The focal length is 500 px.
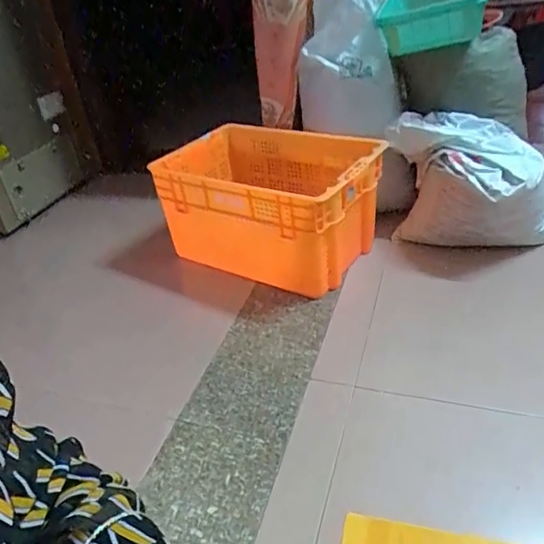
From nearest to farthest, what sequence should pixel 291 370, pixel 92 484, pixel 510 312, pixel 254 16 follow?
pixel 92 484 → pixel 291 370 → pixel 254 16 → pixel 510 312

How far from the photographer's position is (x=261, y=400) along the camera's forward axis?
110.7cm

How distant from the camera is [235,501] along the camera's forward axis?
0.910 m

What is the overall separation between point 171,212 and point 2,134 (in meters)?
0.877

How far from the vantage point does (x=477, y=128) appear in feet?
5.065

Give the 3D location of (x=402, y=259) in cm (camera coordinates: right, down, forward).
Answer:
(45.6, -4.3, 173.4)

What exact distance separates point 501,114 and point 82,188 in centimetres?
160.1

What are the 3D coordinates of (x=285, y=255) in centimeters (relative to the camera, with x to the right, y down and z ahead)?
(3.5, -4.4, 134.1)

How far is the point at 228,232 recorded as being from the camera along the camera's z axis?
4.714ft

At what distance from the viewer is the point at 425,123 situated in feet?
5.127

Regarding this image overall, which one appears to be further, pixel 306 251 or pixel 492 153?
pixel 492 153

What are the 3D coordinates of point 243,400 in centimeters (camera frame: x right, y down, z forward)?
(-6.3, 28.7, 111.2)

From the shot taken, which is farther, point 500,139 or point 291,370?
point 500,139

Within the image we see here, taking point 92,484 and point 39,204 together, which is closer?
point 92,484

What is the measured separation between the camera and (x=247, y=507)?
90.2 cm

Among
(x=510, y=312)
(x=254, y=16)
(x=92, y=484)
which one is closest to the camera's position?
(x=92, y=484)

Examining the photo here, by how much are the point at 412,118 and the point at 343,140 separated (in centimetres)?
24.7

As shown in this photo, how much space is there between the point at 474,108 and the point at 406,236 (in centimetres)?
55.8

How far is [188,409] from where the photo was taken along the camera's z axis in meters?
1.083

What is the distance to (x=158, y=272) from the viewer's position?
1740mm

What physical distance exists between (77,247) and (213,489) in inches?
50.19

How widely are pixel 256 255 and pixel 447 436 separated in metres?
0.680

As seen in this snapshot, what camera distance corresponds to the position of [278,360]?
1.213m
